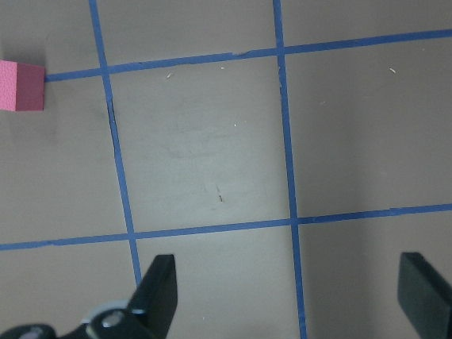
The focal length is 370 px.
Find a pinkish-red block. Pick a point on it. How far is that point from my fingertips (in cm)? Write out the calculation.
Where the fingertips would meet: pixel (286, 260), depth ≈ 15.9 cm
Pinkish-red block: pixel (21, 80), depth ≈ 46.1 cm
Ahead = object depth - fingertip depth = 46.1 - 15.9 = 30.2 cm
Right of the fingertips ≈ -30.9 cm
Down from the fingertips ≈ -15.0 cm
Total distance = sqrt(ahead^2 + right^2 + down^2) = sqrt(30.2^2 + (-30.9)^2 + (-15.0)^2) = 45.7 cm
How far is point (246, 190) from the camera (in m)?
0.535
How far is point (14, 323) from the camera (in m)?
0.582
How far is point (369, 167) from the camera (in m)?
0.526
